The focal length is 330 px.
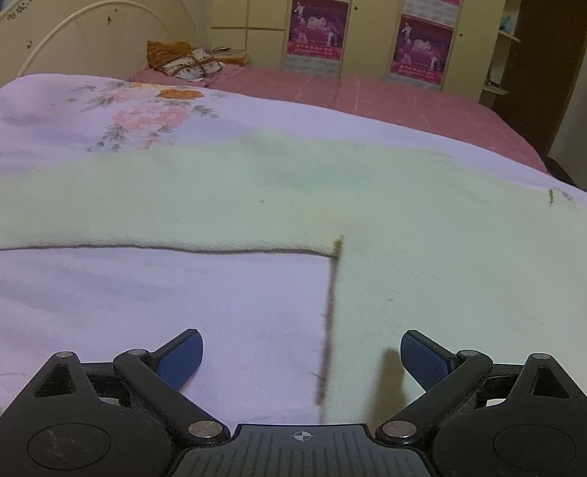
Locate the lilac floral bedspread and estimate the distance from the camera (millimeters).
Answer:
(126, 302), 155 millimeters

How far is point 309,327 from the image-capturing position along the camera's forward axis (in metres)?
0.158

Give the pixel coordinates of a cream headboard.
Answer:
[82, 37]

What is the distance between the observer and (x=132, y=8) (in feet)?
3.662

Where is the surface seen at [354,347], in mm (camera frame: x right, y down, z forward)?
(29, 52, 150)

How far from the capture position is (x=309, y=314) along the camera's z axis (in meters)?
0.164

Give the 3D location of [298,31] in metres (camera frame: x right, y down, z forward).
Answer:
(0.022, -1.511, 2.063)

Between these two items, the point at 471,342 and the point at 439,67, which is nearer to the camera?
the point at 471,342

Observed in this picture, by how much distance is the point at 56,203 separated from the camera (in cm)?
20.0

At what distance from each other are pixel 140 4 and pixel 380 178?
1.632 m

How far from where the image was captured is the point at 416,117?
1.254 m

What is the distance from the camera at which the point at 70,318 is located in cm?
14.2

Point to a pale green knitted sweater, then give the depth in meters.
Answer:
(435,249), 0.208 meters

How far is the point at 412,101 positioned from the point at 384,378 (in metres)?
1.601

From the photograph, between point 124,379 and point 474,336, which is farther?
point 474,336

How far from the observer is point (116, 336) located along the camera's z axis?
0.460 ft

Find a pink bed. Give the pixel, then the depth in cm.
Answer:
(369, 94), 141.1 cm

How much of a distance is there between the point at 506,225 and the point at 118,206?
0.310m

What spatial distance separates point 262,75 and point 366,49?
0.943m

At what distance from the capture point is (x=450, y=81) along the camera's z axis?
7.003 feet

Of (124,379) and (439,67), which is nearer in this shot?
(124,379)
